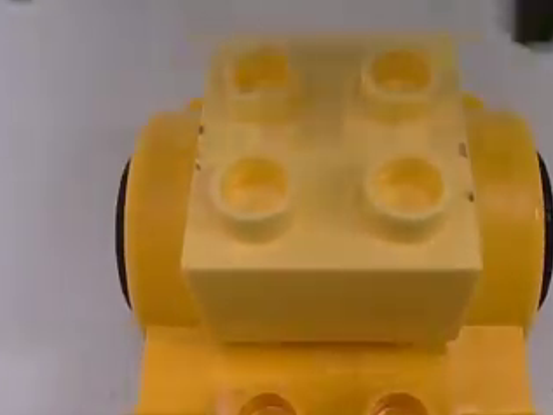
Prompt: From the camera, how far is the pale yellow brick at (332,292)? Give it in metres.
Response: 0.07 metres or so.

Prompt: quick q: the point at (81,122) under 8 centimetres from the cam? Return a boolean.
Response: False

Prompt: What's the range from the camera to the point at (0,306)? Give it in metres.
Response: Its depth is about 0.12 metres.

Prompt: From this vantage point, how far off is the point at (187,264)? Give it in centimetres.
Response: Maybe 7 centimetres.

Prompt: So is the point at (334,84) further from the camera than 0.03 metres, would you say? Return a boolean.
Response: True

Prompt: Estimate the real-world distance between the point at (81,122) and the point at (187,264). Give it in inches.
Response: roughly 3 inches

